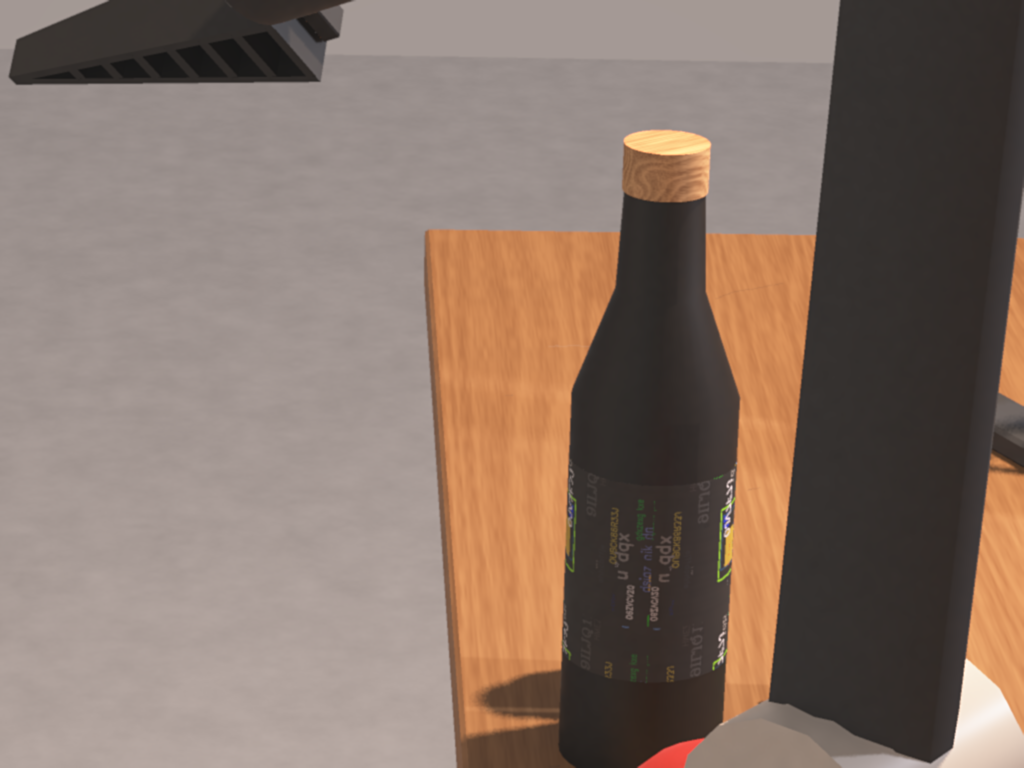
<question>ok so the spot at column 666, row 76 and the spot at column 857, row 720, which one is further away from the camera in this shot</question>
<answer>The spot at column 666, row 76</answer>
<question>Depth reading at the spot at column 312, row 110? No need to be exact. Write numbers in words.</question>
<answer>Five hundred fifty-four centimetres</answer>
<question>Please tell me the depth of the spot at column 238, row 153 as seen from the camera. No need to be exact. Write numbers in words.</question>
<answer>Five hundred thirty-two centimetres</answer>
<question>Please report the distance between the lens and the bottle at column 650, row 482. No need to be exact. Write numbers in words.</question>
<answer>One hundred thirty-two centimetres</answer>
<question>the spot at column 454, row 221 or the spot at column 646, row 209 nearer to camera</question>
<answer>The spot at column 646, row 209</answer>
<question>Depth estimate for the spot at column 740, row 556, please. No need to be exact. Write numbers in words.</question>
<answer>One hundred fifty-seven centimetres</answer>
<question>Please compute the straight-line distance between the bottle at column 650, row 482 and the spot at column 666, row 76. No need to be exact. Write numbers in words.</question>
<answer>Four hundred forty-eight centimetres</answer>
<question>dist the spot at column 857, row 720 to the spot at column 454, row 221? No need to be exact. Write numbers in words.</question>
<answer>Four hundred fifteen centimetres</answer>
